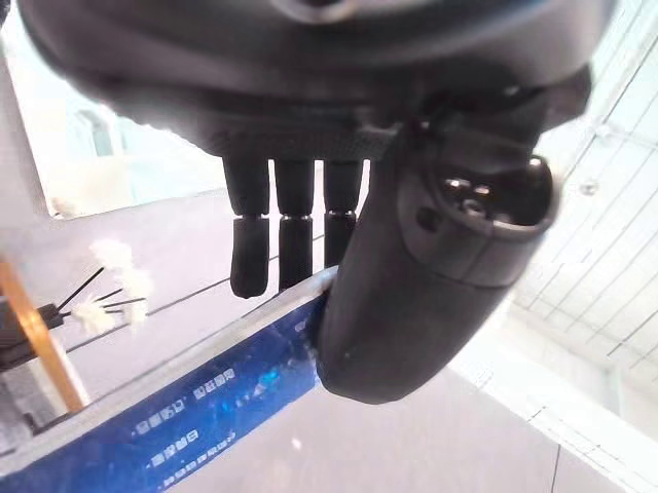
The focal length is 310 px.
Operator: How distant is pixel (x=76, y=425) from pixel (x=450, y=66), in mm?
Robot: Around 119mm, point to point.
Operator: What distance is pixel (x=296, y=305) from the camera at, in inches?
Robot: It's about 4.1in away.
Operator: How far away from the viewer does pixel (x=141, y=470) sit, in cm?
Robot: Looks like 8.6cm.
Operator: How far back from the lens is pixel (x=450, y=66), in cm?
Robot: Roughly 4.3cm from the viewpoint.
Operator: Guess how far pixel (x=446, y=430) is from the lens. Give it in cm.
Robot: Close to 75.9cm.
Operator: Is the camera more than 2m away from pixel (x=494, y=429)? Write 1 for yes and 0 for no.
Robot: 0
